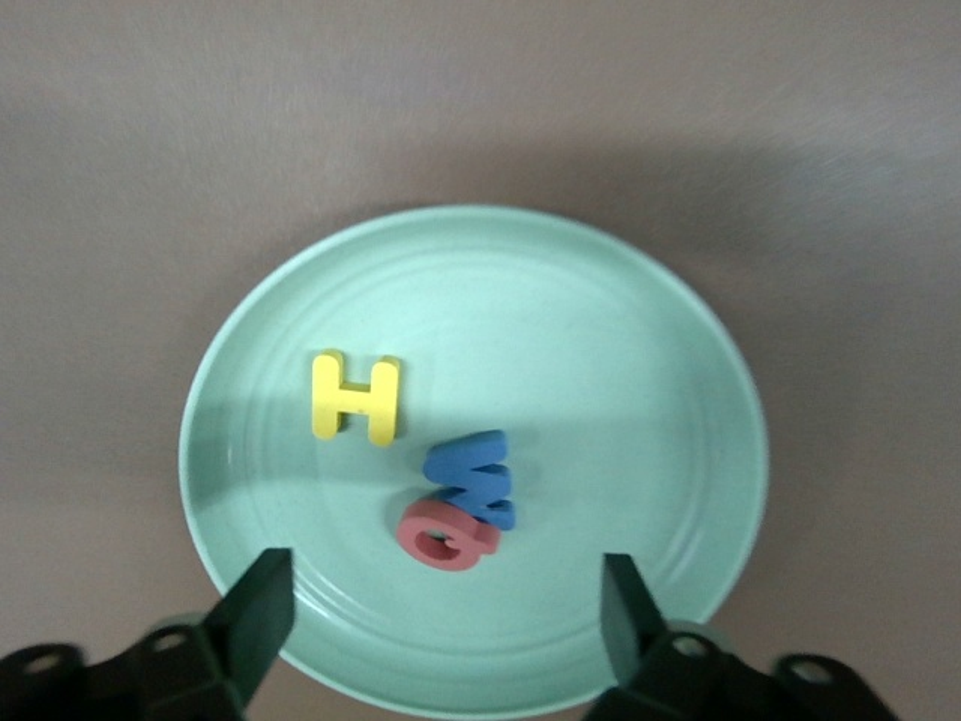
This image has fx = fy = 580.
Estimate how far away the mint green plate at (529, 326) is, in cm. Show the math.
Physical size: about 19.6 cm
Opposite edges: (180, 461), (765, 461)
Size in pixels = 765 - 180 = 585 px
Distance from the camera = focal length * physical size / size in pixels = 580 * 19.6 / 585 = 19.4 cm
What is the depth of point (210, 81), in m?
0.182
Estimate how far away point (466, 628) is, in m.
0.242
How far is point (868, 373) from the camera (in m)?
0.212
